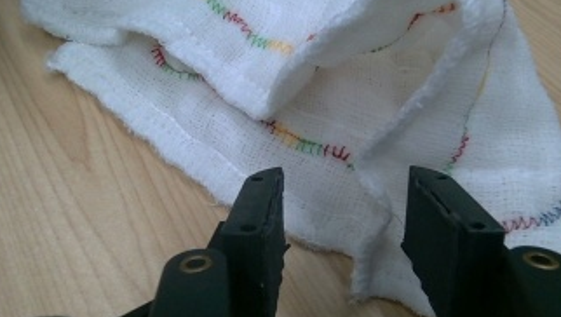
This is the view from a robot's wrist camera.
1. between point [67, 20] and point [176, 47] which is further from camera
point [67, 20]
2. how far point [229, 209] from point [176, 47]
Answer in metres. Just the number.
0.056
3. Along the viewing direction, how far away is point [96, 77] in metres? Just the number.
0.151
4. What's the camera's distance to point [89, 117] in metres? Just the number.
0.144
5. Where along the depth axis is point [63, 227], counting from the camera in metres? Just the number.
0.123
